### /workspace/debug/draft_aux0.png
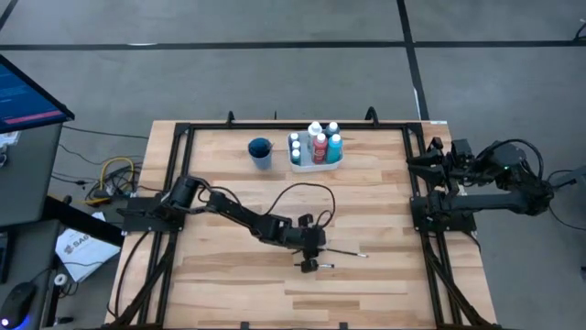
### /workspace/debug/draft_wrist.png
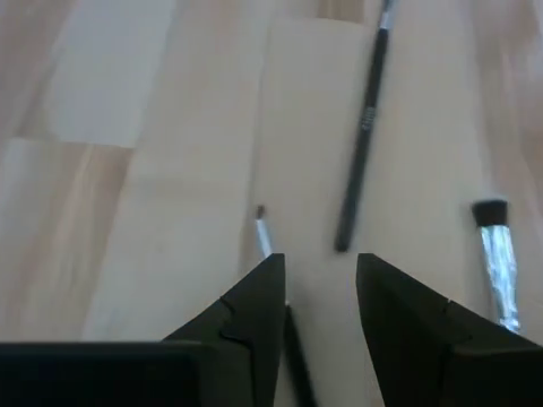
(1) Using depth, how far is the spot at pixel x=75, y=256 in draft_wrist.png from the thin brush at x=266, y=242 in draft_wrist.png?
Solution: 6.1 cm.
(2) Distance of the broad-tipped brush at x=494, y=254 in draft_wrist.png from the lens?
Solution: 12.3 cm.
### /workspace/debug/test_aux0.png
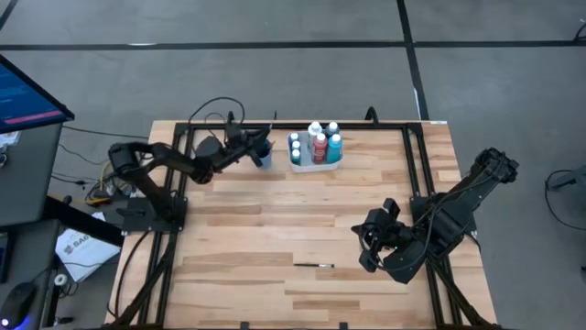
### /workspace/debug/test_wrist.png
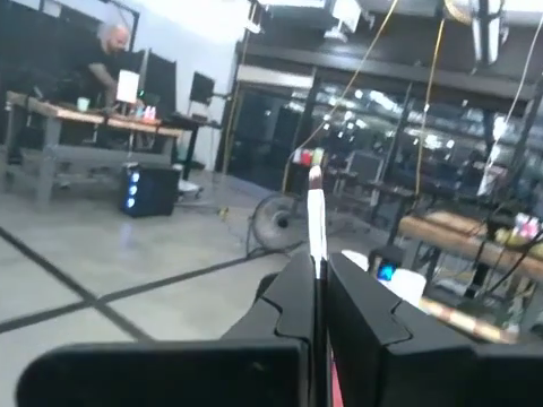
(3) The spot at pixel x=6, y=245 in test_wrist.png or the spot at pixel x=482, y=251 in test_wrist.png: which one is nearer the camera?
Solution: The spot at pixel x=482, y=251 in test_wrist.png.
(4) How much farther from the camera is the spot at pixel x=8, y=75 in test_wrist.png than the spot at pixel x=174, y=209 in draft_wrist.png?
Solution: 318.7 cm.
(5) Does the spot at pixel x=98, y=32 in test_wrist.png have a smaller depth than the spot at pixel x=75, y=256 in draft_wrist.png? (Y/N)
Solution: N.
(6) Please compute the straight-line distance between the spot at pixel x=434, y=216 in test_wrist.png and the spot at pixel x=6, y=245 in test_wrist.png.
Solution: 257.6 cm.
